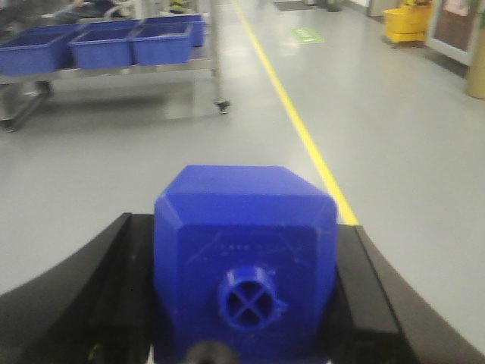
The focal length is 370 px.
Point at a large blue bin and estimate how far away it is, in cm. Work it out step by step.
Pixel: (245, 248)
Edge pixels: (154, 260), (335, 267)
Size in the image = sqrt((335 - 154)^2 + (267 - 260)^2) = 181 px
True size: about 4.3 cm
Depth = focal length * true size / size in the image = 370 * 4.3 / 181 = 8.8 cm
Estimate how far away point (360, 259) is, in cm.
9.4
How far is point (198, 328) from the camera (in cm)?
8.6
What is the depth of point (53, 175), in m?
1.988
